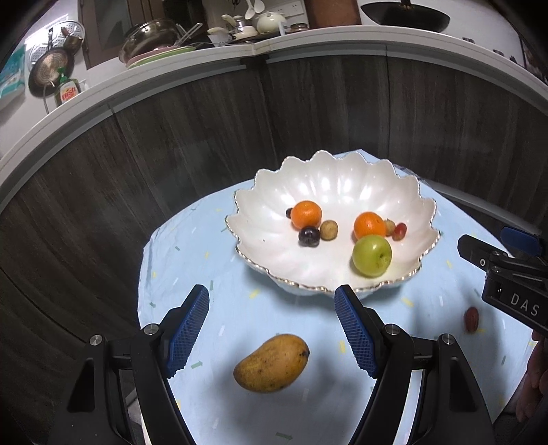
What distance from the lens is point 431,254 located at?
0.24m

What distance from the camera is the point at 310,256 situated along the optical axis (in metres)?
0.28

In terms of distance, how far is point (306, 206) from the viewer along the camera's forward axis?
29.6cm

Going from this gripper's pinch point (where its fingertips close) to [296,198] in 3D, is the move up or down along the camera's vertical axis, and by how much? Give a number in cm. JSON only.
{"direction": "up", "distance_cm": 9.4}

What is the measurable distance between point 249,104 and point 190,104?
20.4 cm

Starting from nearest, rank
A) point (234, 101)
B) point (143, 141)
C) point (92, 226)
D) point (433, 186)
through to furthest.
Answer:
point (92, 226) → point (143, 141) → point (433, 186) → point (234, 101)

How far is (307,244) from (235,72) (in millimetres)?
513

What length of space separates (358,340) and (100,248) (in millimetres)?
476

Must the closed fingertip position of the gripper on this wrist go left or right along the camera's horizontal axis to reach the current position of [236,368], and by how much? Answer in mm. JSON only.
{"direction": "left", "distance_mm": 33}

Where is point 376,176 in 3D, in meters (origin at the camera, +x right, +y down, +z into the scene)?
(0.179, -0.097, 0.320)

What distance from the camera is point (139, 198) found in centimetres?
38.7

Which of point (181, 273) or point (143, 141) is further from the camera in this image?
point (143, 141)

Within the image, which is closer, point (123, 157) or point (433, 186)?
point (123, 157)

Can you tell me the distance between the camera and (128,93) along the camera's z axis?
27.7cm

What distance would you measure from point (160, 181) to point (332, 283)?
1.338 ft

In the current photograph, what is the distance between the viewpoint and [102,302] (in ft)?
1.16

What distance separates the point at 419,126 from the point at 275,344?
52.9 centimetres

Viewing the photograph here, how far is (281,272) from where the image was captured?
249 millimetres

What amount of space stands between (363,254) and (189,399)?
251mm

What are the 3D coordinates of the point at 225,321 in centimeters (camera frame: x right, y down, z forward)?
(-5.5, 10.6, 23.0)

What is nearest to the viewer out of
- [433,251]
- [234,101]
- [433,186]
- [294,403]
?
[294,403]

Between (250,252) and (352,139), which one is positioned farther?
(352,139)

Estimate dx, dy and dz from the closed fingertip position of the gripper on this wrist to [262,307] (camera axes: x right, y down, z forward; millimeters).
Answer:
(-10, 54, 109)

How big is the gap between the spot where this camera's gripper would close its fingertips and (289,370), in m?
0.09

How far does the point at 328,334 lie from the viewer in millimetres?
201

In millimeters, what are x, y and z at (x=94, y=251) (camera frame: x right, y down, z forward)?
(-371, 39, 324)

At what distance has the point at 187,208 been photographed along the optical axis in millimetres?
431
